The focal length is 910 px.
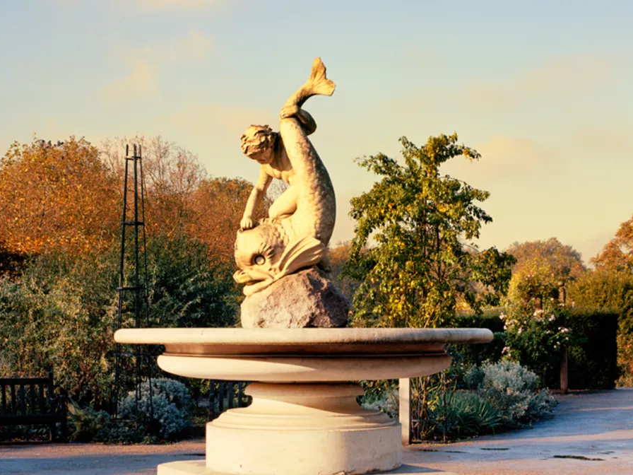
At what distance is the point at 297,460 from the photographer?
4773 millimetres

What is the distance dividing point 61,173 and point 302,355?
21.4 metres

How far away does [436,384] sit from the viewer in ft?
37.5

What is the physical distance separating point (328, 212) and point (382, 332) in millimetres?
1455

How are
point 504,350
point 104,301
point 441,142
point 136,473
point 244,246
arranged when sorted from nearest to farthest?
point 244,246 → point 136,473 → point 441,142 → point 104,301 → point 504,350

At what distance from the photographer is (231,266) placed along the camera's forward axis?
2018 centimetres

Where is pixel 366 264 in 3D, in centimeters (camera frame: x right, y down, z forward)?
(64, 34, 1168)

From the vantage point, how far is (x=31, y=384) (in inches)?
435

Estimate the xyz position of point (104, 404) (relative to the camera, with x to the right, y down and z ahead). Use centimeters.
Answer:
(-286, 226, 1234)

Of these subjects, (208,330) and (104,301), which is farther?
(104,301)

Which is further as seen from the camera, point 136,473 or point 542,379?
point 542,379

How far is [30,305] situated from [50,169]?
12.2 metres

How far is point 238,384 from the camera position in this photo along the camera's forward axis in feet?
40.3

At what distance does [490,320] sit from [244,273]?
14.3 metres

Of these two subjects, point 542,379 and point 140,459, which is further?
point 542,379

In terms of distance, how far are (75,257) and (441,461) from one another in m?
8.87

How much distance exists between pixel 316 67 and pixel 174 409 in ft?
20.9

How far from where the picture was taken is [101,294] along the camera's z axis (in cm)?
1286

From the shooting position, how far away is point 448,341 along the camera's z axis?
16.3 feet

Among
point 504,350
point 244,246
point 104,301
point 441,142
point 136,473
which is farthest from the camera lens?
point 504,350

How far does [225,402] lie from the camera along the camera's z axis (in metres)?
13.3

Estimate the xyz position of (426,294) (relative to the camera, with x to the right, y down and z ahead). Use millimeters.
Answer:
(1349, 699, 11242)

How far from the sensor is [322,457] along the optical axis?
4.78m
